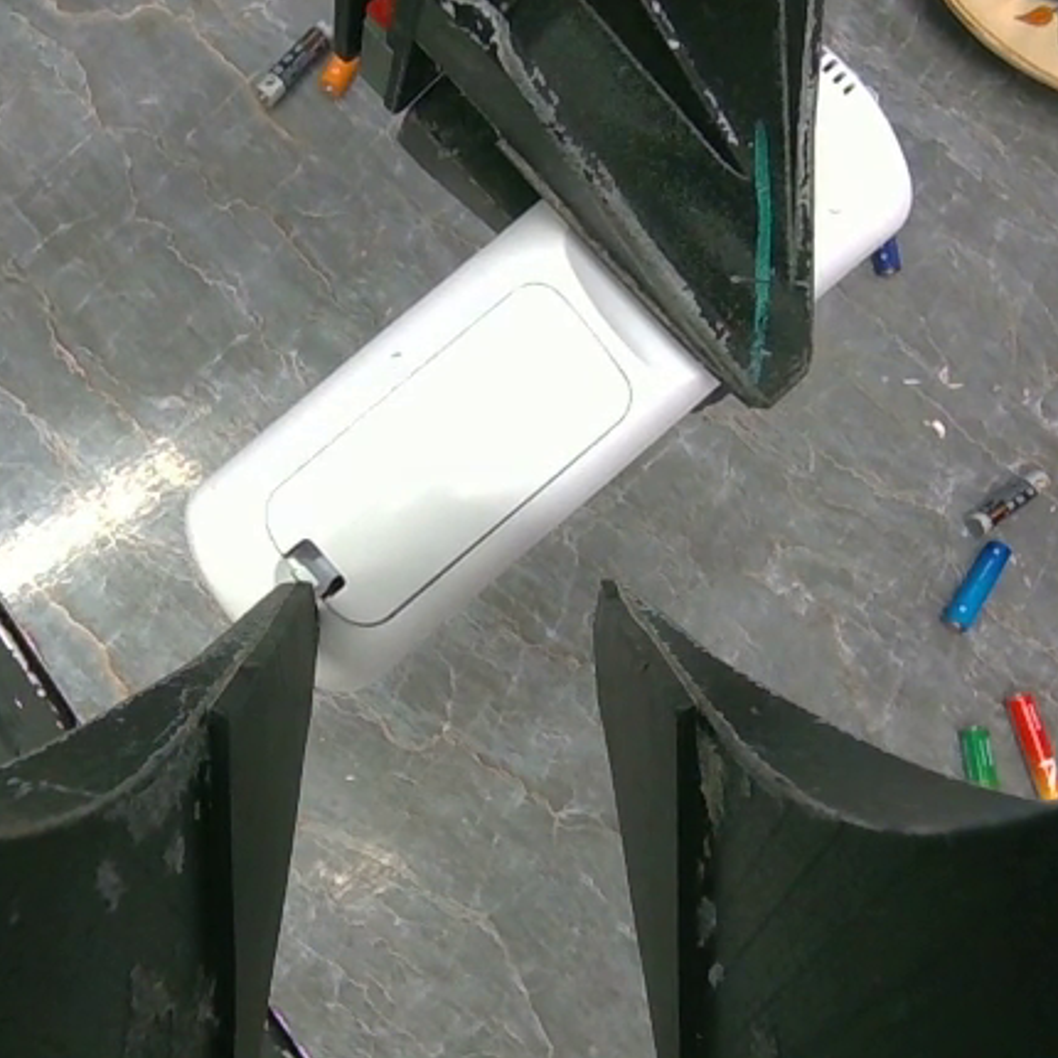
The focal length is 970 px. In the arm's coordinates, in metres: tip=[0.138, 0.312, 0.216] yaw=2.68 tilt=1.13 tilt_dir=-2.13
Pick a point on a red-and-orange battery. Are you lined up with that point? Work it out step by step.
Red-and-orange battery: pixel (1037, 744)
Where the gripper would land, going straight down: (438, 612)
Error right in the image ≈ 0.276 m
Error up in the image ≈ -0.030 m
Image right, in the arm's axes = (cos(yaw), sin(yaw)) = (cos(2.68), sin(2.68)) = (-0.895, 0.445)
Image up, in the arm's axes = (-sin(yaw), cos(yaw)) = (-0.445, -0.895)
Move = error right × image right + error up × image up = 0.276 × (-0.895, 0.445) + (-0.030) × (-0.445, -0.895) = (-0.234, 0.150) m
Goal = tip + move = (0.138, 0.312) + (-0.234, 0.150) = (-0.096, 0.462) m
Length of the move = √((-0.234)² + 0.150²) = 0.278 m
Lined up (within 0.02 m)? 0.278 ≥ 0.02, so no
